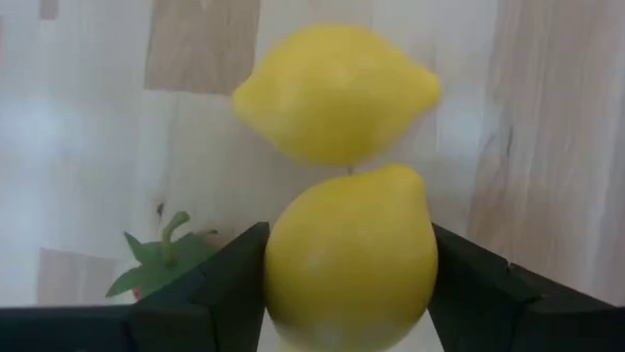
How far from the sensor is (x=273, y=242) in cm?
8.3

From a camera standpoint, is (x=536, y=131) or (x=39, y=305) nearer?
(x=536, y=131)

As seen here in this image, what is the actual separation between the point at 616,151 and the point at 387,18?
9.2cm

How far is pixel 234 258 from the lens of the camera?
0.078 metres

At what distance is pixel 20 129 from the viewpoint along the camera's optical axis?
0.150 m

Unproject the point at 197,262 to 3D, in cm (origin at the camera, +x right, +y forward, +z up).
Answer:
(-3.9, 11.7, -3.0)

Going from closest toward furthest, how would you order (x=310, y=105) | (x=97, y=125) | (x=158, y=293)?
1. (x=158, y=293)
2. (x=310, y=105)
3. (x=97, y=125)

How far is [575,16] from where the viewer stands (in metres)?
0.119

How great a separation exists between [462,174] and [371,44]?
0.060 meters

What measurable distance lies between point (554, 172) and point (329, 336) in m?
0.101

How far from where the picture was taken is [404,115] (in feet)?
0.326

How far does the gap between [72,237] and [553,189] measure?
7.64 inches

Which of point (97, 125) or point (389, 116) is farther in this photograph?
point (97, 125)

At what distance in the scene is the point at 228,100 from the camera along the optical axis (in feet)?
0.448

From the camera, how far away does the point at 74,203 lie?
148 mm

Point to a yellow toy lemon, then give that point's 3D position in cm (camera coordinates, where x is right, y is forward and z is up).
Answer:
[350, 259], at (0.8, 7.3, -1.8)

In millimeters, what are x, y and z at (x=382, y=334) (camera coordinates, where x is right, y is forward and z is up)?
(15, 76, -35)

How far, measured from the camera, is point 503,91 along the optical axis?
0.123 metres
